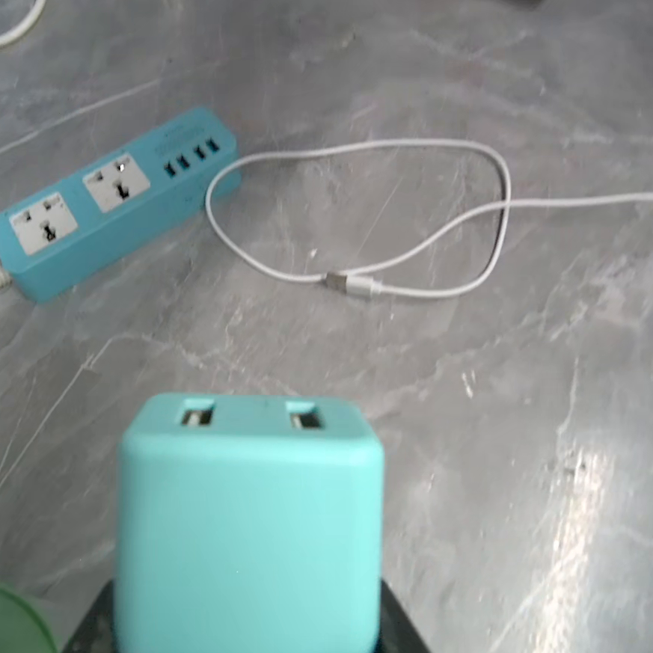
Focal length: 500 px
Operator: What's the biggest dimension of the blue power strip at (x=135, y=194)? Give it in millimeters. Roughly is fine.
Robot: 159mm.
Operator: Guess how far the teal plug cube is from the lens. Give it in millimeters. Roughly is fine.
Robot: 71mm.
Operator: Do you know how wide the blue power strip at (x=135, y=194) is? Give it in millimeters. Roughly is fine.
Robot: 59mm.
